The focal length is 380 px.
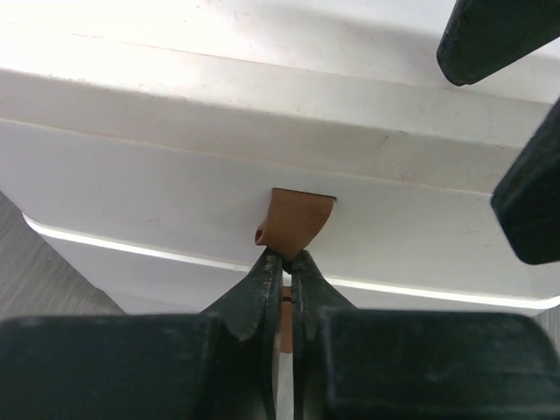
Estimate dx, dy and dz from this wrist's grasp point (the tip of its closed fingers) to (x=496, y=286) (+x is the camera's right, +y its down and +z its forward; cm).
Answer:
(8.8, 1.3, 0.4)

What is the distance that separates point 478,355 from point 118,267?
191 mm

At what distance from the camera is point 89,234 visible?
0.559ft

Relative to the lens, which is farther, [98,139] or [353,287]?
[353,287]

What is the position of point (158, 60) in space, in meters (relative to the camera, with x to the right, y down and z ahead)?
(-0.032, -0.039, 0.100)

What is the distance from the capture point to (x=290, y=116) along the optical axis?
9.5 centimetres

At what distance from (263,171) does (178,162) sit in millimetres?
27

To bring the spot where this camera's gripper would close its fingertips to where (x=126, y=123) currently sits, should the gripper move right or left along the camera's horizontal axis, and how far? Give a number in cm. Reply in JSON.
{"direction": "left", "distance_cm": 4.5}

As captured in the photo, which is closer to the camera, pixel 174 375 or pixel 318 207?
pixel 174 375

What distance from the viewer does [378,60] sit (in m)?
0.118

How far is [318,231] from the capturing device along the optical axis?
0.128 meters

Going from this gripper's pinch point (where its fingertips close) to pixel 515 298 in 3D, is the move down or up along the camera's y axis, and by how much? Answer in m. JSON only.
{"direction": "down", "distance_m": 0.020}

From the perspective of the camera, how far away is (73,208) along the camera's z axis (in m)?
0.153

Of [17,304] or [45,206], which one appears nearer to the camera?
[45,206]

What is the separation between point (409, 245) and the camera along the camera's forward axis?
13.6 centimetres

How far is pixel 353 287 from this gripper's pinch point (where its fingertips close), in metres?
0.039

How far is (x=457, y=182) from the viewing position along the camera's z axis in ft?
0.344

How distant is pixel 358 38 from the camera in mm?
122

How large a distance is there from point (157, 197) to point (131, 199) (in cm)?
1.2

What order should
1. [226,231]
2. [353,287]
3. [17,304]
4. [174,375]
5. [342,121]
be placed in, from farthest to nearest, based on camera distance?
[17,304], [353,287], [226,231], [342,121], [174,375]

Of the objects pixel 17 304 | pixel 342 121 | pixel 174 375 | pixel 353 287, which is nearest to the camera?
pixel 174 375

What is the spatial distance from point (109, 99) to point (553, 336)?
37.9 centimetres

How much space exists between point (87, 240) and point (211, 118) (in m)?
0.108

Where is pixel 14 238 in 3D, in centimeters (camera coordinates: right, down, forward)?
(-23.5, 2.5, 33.9)

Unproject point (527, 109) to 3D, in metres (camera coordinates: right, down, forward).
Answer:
(0.065, -0.026, 0.097)

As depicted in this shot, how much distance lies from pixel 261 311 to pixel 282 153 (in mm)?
44

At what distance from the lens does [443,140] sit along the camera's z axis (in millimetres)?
94
